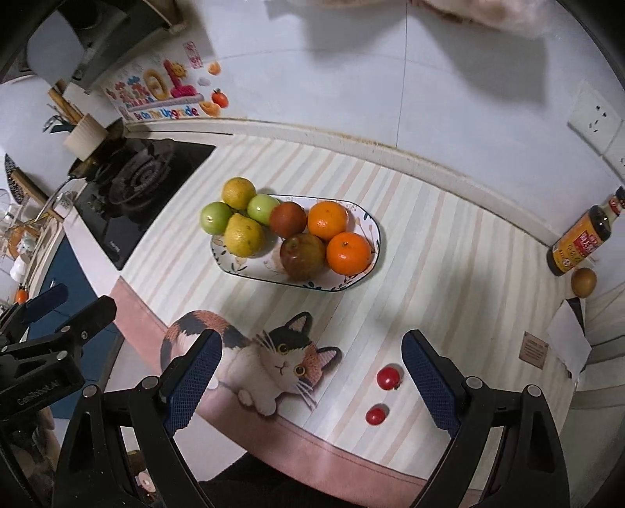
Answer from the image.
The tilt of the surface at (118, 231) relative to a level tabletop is 0 deg.
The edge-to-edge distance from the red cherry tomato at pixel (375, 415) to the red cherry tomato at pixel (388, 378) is 0.024 m.
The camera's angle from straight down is 28 deg.
